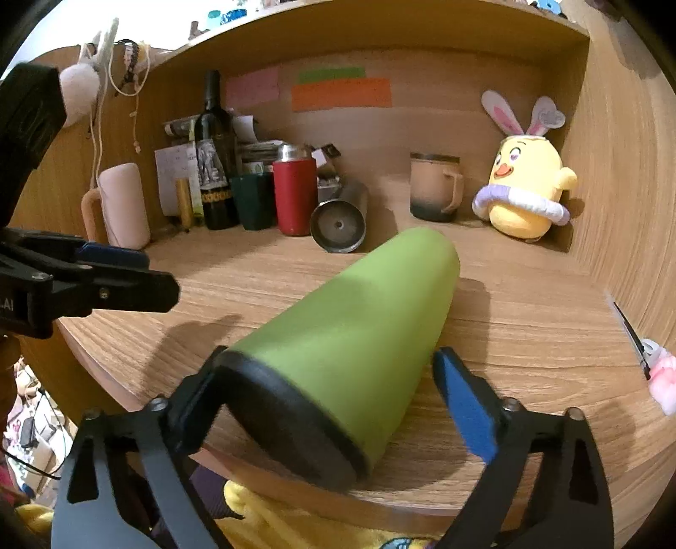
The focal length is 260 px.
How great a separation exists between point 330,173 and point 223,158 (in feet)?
0.664

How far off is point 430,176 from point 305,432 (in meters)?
0.414

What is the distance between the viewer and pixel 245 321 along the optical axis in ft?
0.620

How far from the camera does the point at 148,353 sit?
15.0 centimetres

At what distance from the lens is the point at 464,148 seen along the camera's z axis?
40.8 cm

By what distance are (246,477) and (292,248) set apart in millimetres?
265

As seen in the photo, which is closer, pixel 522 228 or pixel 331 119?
pixel 522 228

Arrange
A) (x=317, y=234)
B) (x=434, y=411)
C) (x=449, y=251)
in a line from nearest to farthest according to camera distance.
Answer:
(x=434, y=411), (x=449, y=251), (x=317, y=234)

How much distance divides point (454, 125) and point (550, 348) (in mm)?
439

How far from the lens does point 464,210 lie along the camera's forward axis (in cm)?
46.5

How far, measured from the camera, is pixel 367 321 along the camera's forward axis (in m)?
0.086

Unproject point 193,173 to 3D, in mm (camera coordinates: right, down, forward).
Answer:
(-268, -206, 417)

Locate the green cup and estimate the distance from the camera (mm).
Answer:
[359,330], 81 mm

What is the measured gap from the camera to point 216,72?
1.009 feet

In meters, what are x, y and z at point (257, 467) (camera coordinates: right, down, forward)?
(-0.033, 0.081, 0.089)

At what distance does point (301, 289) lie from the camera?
232mm

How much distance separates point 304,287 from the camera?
0.767ft

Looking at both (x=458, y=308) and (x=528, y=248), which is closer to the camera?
(x=458, y=308)
